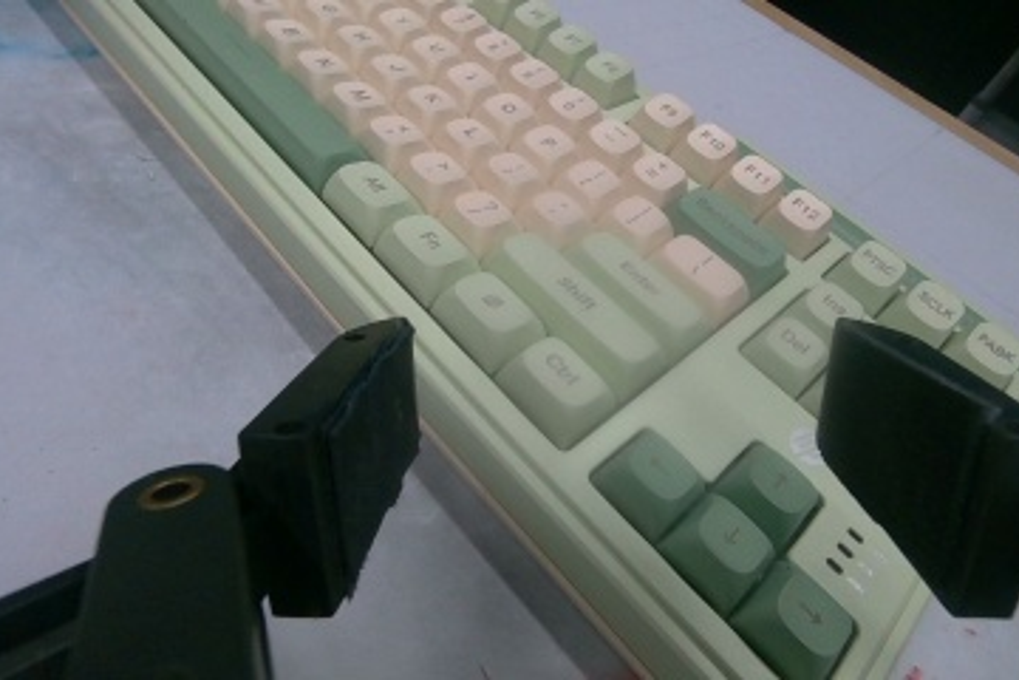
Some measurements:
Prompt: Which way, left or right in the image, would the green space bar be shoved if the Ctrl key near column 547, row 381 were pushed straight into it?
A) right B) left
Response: B

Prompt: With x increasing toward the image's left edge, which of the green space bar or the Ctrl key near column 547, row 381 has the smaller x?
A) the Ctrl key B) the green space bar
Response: A

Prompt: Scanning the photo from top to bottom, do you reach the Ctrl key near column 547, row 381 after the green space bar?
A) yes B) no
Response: A

